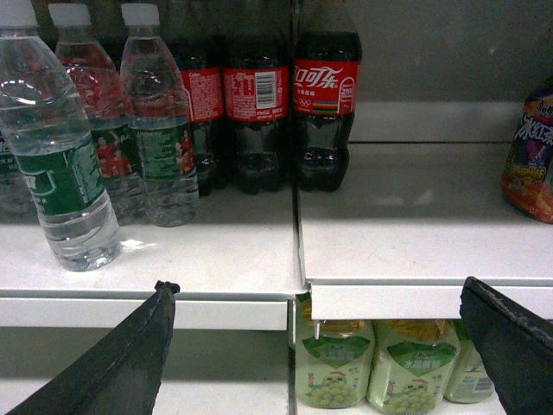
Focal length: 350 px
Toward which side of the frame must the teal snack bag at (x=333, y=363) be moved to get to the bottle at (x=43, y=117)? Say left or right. Left.
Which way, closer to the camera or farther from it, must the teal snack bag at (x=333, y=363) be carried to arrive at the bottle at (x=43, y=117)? Closer.
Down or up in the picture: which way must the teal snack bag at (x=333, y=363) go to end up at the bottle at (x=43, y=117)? Up.
